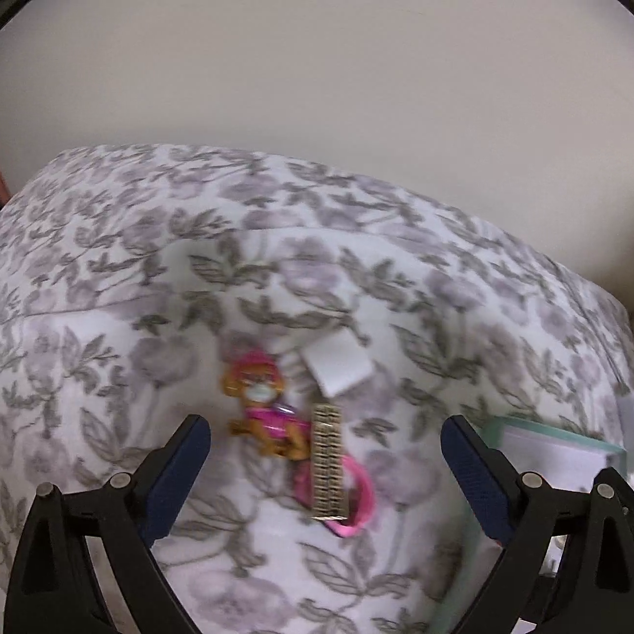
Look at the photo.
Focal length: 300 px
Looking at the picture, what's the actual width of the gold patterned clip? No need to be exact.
20 mm
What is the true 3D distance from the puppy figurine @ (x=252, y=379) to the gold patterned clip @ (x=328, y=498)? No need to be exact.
93 mm
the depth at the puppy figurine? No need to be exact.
197 mm
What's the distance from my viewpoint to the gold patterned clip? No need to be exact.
165 mm
